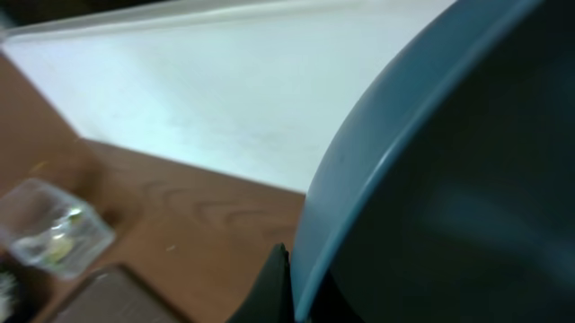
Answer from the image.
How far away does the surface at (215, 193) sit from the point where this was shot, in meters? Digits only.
0.681
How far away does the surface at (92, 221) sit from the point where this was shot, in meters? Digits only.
0.600
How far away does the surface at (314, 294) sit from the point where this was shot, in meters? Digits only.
0.060
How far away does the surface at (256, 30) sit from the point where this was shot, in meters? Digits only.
0.393
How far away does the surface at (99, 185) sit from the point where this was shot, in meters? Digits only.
0.822
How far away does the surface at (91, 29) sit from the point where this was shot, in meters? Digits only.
0.585
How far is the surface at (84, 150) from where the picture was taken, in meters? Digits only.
1.001
